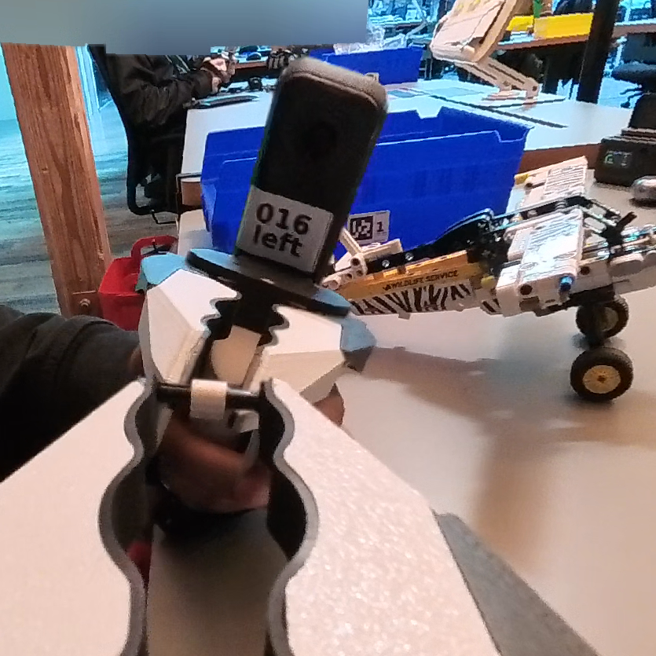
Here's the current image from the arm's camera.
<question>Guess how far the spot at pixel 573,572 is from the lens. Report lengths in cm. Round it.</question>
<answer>27 cm</answer>
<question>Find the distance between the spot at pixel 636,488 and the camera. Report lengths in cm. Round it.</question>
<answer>32 cm</answer>
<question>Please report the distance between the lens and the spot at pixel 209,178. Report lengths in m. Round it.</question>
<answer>0.77 m</answer>
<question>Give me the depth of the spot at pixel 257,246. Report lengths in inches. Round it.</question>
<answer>12 in</answer>
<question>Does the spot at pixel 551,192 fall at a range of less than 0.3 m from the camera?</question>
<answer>No</answer>
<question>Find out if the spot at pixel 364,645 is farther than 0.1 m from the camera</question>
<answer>No</answer>
